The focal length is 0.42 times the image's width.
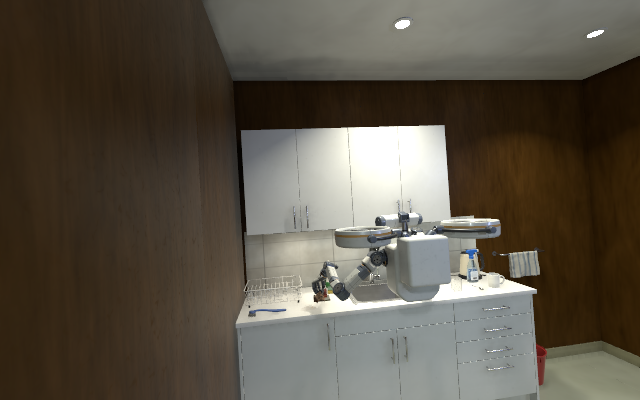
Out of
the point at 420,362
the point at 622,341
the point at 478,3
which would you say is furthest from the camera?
the point at 622,341

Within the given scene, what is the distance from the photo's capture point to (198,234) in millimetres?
1168

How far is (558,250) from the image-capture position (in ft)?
9.098

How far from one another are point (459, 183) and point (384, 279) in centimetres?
113.4

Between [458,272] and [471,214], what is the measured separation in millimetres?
552

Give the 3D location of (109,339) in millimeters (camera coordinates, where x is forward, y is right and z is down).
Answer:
(551, -409, 271)

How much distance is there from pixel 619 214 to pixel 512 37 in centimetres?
198.2

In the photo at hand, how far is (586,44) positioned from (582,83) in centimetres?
92.6

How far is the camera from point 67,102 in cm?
47.7

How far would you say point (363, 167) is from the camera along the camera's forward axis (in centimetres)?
218.7

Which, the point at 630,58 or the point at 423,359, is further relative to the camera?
the point at 630,58

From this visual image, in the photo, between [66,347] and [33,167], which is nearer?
[33,167]

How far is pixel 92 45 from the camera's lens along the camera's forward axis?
553 mm

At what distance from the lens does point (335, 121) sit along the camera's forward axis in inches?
98.64

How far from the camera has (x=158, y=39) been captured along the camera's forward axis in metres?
0.876

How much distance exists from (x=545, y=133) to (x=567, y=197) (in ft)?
2.191

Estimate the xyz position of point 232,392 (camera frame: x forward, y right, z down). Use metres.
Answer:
(1.643, -0.506, 1.113)

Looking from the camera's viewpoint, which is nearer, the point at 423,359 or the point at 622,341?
the point at 423,359

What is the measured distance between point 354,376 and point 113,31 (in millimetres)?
2111

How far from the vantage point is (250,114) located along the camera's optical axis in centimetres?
240.9

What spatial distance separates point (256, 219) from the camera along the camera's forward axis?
2.072 m

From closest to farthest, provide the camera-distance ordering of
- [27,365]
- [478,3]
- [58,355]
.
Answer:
[27,365] → [58,355] → [478,3]

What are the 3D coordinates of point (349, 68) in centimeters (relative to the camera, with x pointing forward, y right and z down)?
(230.6, 24.0, -106.8)
